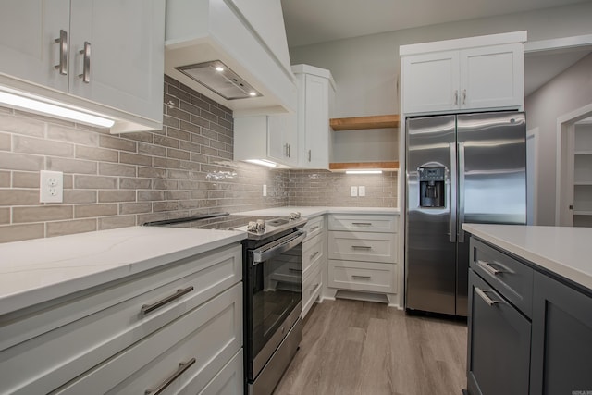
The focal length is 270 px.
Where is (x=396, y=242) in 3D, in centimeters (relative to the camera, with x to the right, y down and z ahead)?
(97, 44, 258)

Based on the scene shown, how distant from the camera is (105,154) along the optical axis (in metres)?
1.23

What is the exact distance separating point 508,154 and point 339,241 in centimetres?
160

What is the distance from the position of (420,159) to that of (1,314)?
2542 millimetres

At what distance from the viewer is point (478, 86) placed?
235 centimetres

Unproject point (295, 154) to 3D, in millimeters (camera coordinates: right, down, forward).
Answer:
(-5, -453, 2795)

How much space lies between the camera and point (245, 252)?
123cm

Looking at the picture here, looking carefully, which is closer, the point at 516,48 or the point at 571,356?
the point at 571,356

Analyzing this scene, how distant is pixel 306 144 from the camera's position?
9.50 ft

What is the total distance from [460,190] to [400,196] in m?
0.49

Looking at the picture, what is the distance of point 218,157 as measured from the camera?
2.04m

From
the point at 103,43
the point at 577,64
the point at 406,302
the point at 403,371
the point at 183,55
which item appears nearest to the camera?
the point at 103,43

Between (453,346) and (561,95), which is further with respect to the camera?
(561,95)

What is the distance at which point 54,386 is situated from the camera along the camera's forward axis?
1.74 ft

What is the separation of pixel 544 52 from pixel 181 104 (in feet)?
11.2

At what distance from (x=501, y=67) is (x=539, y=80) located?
2.41 meters

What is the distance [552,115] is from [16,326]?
545 cm

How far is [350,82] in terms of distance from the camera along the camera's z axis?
10.7 feet

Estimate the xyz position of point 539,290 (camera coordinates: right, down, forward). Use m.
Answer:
(0.70, 0.27, 0.77)

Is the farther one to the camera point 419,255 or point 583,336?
point 419,255

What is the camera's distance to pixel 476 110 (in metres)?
2.36

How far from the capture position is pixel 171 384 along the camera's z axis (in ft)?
2.72

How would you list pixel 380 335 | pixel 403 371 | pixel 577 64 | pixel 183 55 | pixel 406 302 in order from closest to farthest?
pixel 183 55, pixel 403 371, pixel 380 335, pixel 406 302, pixel 577 64
